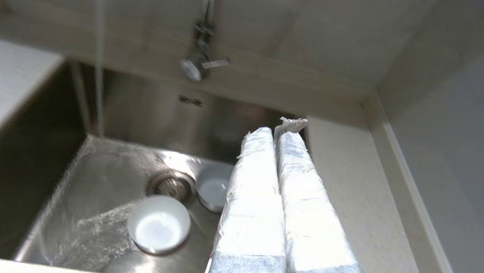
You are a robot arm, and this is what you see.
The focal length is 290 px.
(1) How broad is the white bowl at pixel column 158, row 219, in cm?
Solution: 12.3
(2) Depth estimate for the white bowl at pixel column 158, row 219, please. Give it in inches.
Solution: 24.9
